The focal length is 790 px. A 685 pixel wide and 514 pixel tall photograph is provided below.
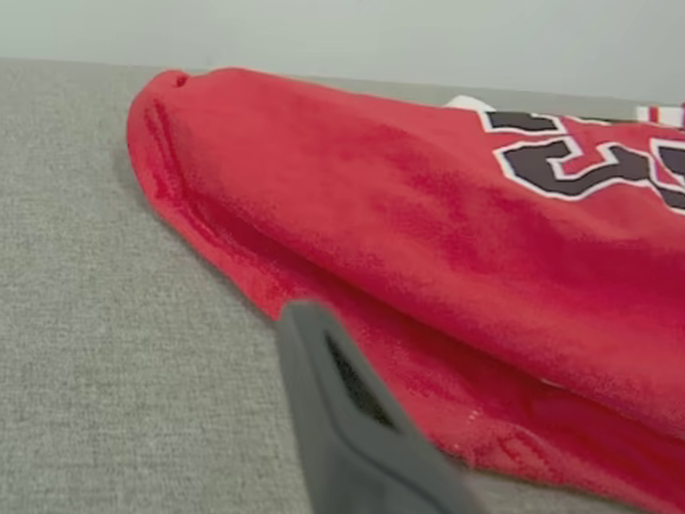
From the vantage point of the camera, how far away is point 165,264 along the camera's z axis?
10.41 inches

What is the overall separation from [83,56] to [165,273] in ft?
1.39

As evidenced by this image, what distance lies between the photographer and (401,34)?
708 mm

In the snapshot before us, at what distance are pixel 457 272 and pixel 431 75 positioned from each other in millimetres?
510

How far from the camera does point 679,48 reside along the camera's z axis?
0.81 meters

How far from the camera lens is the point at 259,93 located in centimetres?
29.5

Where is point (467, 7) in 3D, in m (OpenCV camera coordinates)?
(0.100, -0.211, 0.712)

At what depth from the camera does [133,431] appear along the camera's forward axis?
0.682ft

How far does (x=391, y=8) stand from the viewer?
0.69 meters

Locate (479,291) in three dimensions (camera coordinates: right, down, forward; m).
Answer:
(0.037, 0.010, 0.254)

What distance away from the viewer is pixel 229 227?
280 mm

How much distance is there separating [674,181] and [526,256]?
0.07m

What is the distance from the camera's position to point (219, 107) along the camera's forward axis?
11.37 inches

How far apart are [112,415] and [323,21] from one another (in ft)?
1.73

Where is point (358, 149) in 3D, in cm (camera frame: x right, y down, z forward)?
(0.4, -3.7, 28.1)

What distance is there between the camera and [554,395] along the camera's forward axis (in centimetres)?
24.9

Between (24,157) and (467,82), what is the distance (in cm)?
52.6

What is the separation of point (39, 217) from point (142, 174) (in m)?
0.04
